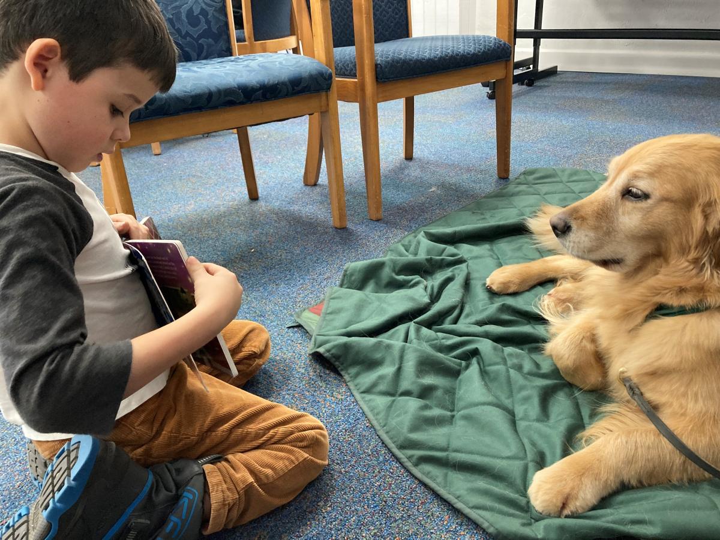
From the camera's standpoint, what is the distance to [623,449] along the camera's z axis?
865mm

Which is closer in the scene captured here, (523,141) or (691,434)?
(691,434)

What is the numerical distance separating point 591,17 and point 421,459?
463cm

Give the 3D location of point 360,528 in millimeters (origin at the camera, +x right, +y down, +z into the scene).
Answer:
(1, 418, 867)

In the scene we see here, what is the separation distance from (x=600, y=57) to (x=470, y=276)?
380 centimetres

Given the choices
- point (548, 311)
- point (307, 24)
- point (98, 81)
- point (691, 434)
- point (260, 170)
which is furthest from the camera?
point (260, 170)

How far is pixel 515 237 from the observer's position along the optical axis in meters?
1.78

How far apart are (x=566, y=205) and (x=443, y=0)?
351 centimetres

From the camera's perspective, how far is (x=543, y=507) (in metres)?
0.84

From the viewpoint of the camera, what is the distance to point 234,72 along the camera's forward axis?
159cm

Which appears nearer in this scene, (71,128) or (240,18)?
(71,128)

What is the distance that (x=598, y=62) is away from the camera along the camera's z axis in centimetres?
449

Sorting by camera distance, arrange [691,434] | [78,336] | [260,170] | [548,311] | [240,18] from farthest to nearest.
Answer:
[240,18] → [260,170] → [548,311] → [691,434] → [78,336]

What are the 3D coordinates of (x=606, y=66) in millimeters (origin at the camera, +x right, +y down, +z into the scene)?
(2057, -1697, 4465)

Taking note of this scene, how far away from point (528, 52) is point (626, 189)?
4476 millimetres

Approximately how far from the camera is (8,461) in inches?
40.4

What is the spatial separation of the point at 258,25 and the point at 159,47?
246cm

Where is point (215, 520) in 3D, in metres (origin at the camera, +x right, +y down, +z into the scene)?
(-0.22, 0.39, 0.83)

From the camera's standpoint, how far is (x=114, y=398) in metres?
0.60

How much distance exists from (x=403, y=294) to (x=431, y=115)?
2402mm

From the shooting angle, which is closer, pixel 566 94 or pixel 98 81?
pixel 98 81

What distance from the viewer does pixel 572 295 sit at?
4.36 ft

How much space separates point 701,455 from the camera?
845mm
